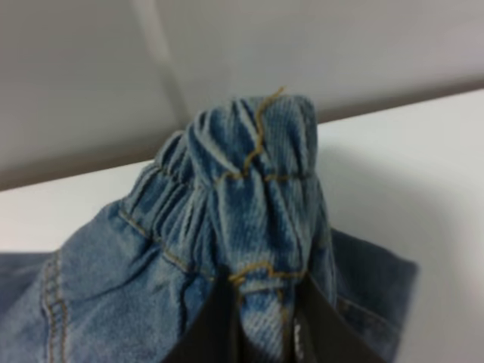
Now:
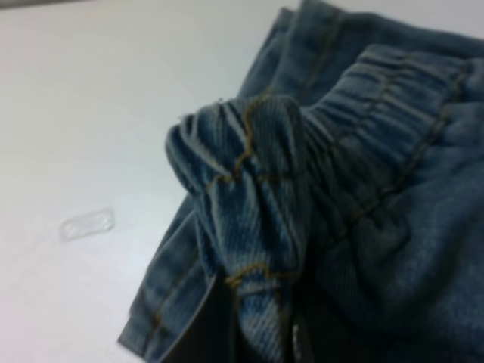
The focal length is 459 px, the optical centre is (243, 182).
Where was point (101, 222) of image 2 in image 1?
out of view
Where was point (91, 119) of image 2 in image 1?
out of view
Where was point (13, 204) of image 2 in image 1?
out of view
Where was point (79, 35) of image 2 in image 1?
out of view
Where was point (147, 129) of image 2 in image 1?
out of view
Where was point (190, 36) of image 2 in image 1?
out of view
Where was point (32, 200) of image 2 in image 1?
out of view
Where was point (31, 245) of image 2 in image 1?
out of view
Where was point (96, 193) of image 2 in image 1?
out of view
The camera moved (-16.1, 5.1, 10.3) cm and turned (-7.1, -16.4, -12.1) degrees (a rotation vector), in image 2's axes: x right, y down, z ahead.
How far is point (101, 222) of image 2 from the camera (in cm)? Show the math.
Match in image 1: out of view, so can't triangulate
Estimated depth: about 24.2 cm
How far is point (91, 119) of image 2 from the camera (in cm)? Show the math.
Match in image 1: out of view, so can't triangulate
Estimated depth: about 26.2 cm
